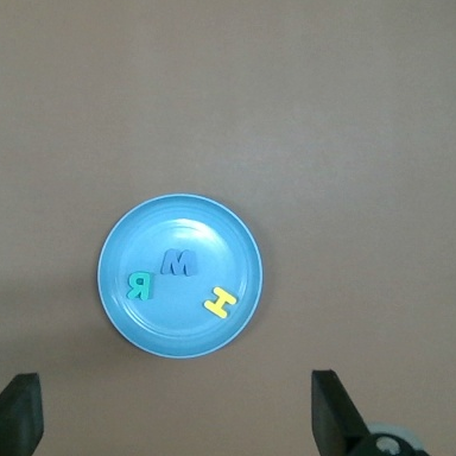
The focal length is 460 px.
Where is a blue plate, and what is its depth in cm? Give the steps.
Location: (183, 328)
Opposite edges: (97, 276), (263, 276)
Size in the image = 263 - 97 = 166 px
Physical size: about 19.8 cm
Distance from the camera = focal length * physical size / size in the image = 460 * 19.8 / 166 = 54.9 cm
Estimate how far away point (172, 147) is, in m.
0.578
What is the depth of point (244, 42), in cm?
58.2
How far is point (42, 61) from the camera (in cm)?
57.3
